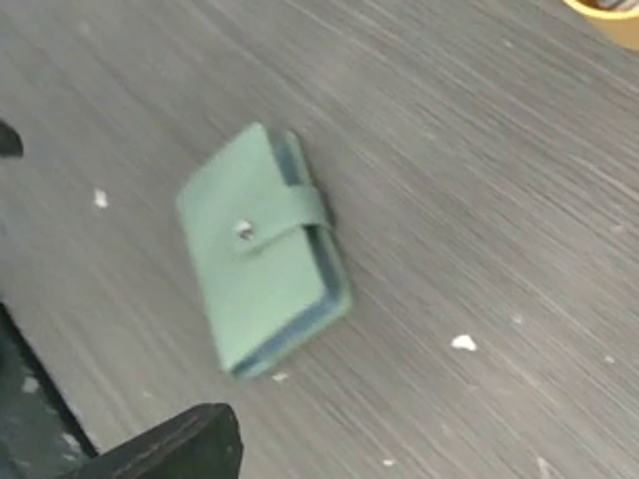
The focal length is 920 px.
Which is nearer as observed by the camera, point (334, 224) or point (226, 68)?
point (334, 224)

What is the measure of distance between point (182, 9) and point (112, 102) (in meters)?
0.073

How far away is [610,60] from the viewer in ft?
1.179

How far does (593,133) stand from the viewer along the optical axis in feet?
1.175

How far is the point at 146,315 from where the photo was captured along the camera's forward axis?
52.7cm

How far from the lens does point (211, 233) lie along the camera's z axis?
47.3 cm

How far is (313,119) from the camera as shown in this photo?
0.470 m

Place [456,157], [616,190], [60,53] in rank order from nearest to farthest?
1. [616,190]
2. [456,157]
3. [60,53]

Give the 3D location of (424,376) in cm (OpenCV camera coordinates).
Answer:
(4.6, 5.9, 38.9)

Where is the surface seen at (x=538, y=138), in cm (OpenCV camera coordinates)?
(9.2, -4.2, 37.5)

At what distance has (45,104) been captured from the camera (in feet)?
2.105

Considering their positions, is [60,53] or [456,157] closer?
[456,157]

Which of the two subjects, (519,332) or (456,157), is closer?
(519,332)

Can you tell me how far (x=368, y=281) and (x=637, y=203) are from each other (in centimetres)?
13.5

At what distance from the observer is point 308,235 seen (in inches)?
17.02

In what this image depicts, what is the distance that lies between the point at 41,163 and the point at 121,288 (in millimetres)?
128

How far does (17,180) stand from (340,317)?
302mm

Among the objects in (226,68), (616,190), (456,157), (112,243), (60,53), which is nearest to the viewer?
(616,190)

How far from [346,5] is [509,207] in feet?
0.497

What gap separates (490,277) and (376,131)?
3.94 inches

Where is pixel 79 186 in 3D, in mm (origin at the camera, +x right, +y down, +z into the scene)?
(-139, -30, 596)

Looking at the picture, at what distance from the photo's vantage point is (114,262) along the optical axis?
0.556 metres

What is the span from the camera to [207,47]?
53.9cm
